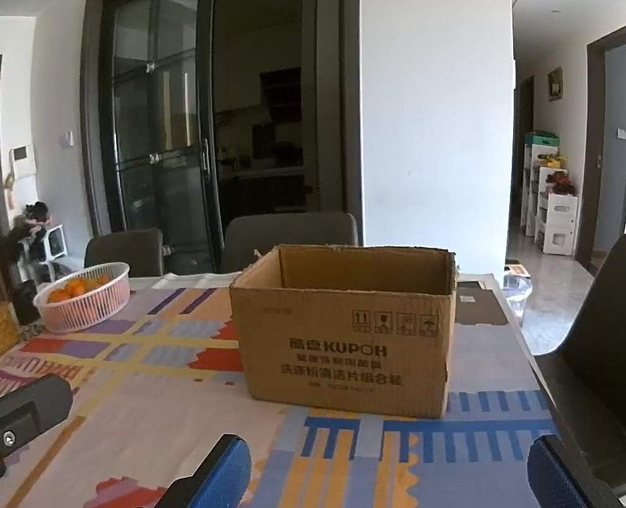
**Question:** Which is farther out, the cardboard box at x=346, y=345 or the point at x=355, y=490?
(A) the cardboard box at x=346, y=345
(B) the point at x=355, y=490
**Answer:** A

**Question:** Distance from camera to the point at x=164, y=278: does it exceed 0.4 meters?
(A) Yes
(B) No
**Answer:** A

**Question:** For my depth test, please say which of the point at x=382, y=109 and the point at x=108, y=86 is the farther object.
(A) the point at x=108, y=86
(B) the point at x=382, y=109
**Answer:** A

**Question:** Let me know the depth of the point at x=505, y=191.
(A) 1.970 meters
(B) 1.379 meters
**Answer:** B

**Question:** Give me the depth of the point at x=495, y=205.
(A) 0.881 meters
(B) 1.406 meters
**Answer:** B

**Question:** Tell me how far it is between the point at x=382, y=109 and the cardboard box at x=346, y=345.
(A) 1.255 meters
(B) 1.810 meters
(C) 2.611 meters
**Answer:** A

